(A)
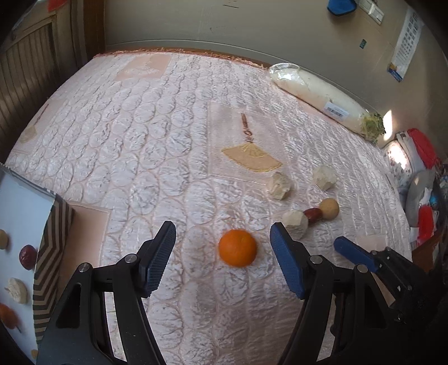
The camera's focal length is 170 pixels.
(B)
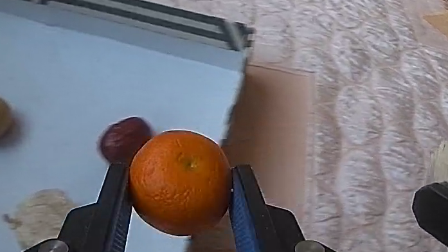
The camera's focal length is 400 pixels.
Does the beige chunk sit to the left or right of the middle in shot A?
right
